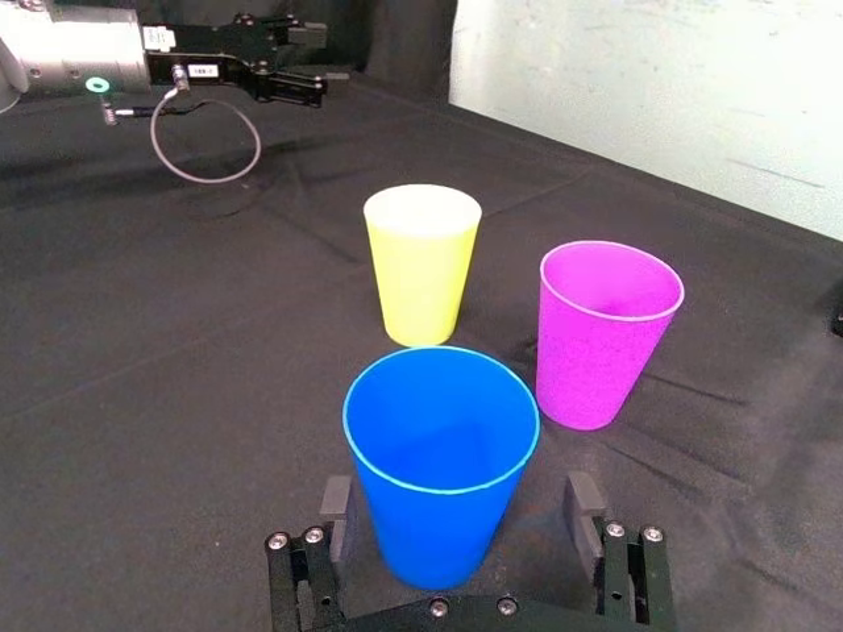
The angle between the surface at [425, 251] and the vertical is 8 degrees.
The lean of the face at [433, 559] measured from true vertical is 9 degrees.
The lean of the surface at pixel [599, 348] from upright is 8 degrees.
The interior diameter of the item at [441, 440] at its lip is 60 mm.
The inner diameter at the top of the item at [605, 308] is 60 mm.
